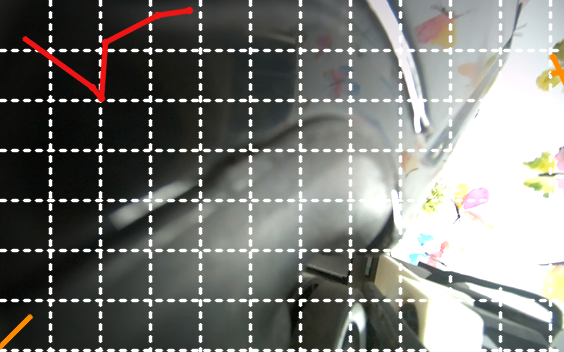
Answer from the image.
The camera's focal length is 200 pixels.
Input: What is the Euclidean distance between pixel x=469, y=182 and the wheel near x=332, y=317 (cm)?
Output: 64.3 cm
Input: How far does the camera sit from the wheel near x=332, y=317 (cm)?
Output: 6.7 cm
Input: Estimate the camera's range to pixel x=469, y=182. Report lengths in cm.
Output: 51.1 cm
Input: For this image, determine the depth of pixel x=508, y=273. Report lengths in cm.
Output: 48.3 cm
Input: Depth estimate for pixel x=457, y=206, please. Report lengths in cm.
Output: 53.2 cm
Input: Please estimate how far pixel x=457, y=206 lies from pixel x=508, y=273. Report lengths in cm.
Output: 17.6 cm
